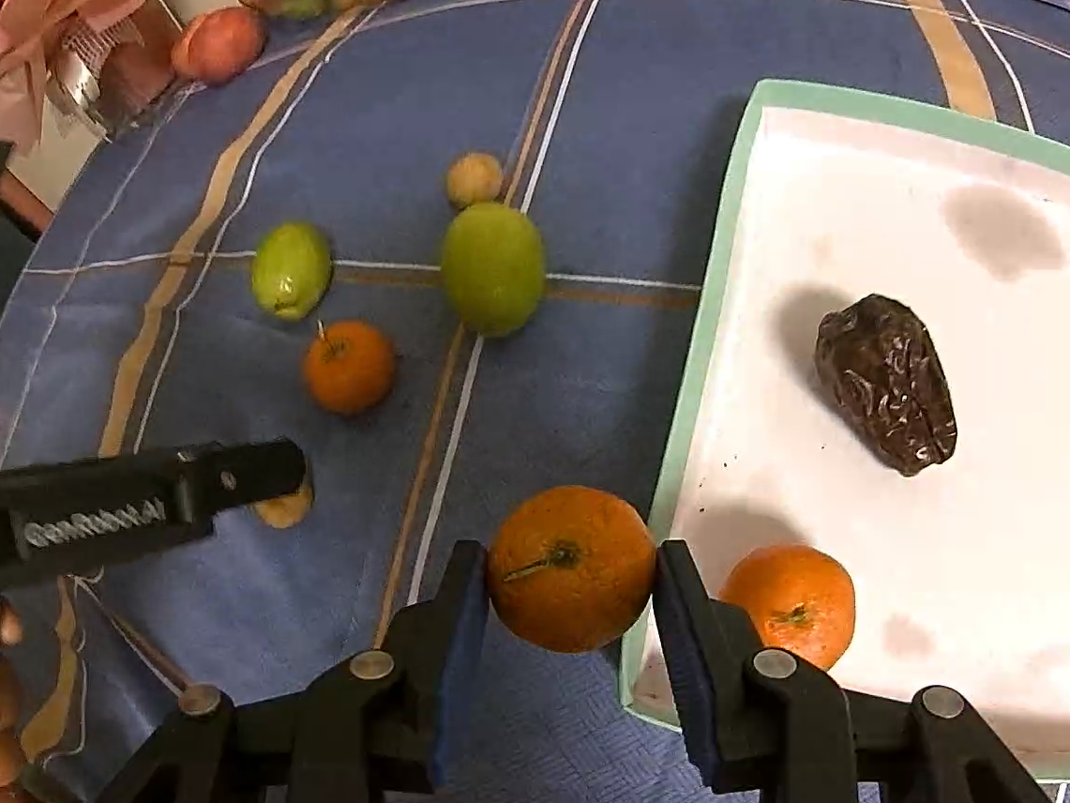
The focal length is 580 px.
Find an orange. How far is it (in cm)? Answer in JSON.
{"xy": [569, 575], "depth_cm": 10.5}
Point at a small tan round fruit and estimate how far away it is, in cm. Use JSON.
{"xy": [475, 177], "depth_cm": 23.1}
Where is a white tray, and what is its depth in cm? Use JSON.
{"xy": [1033, 516], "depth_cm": 14.0}
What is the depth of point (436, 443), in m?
0.207
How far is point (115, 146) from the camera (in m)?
0.454
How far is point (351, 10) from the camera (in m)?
0.387
